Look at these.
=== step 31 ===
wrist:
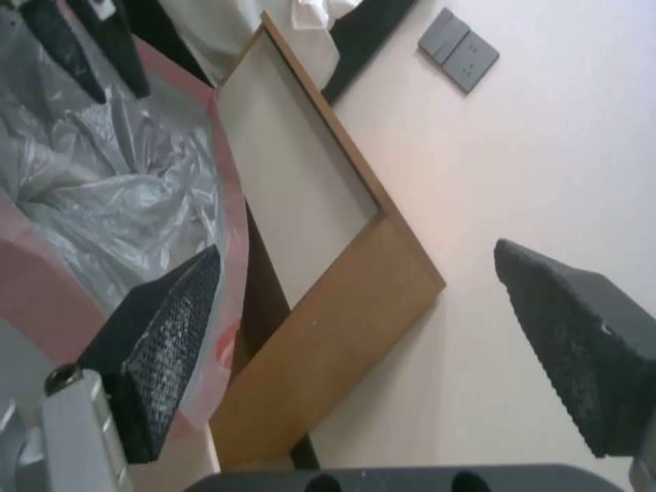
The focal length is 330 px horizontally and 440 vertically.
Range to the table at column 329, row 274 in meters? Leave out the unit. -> 0.403
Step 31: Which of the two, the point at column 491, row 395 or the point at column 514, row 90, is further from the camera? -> point at column 514, row 90
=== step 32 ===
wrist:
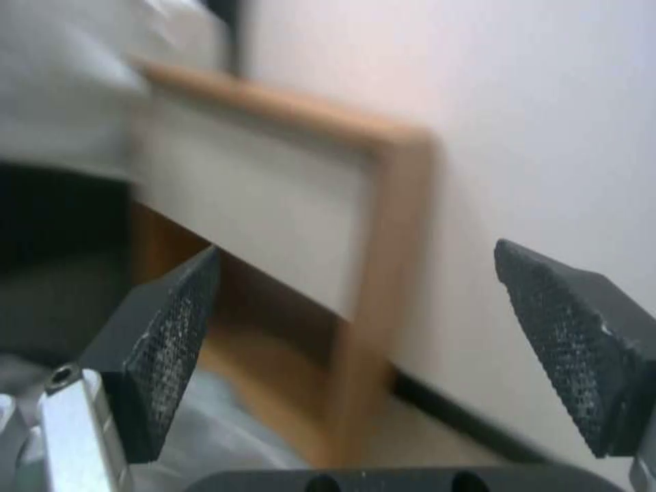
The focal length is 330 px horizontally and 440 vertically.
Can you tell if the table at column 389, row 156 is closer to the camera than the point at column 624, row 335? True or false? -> False.
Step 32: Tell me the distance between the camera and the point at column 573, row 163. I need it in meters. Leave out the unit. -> 0.517
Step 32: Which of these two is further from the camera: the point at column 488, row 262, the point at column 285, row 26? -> point at column 285, row 26
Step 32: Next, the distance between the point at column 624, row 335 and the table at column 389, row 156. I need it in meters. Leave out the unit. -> 0.288
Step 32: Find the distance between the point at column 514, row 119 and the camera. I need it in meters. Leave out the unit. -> 0.546
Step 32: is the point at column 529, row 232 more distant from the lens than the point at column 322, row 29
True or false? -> False.
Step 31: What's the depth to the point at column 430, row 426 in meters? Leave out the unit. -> 0.603
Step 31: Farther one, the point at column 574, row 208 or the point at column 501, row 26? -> point at column 501, row 26
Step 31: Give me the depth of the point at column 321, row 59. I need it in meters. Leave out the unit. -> 0.789
